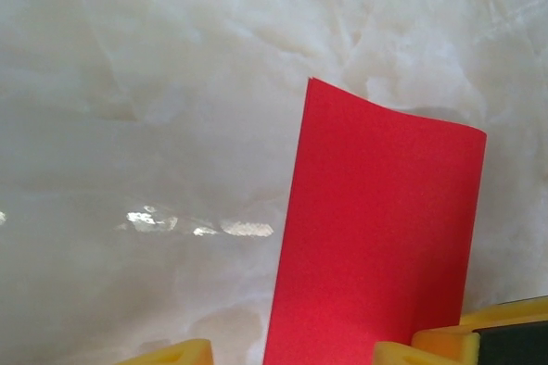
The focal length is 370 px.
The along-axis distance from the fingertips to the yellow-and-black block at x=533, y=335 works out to 0.5 cm.
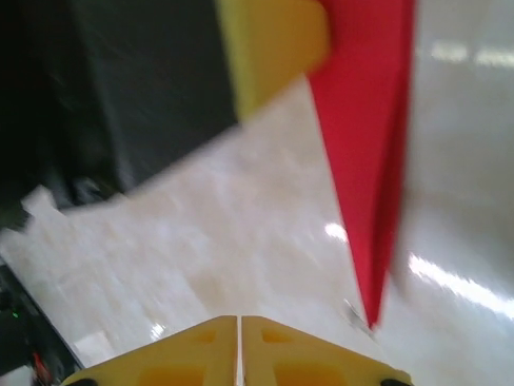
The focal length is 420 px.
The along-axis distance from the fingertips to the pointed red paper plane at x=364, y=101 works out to 4.3 cm.
